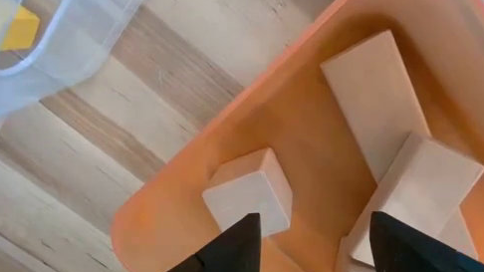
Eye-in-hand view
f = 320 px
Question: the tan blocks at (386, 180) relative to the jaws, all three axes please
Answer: 1.2 in to the right, 0.1 in up, 1.3 in forward

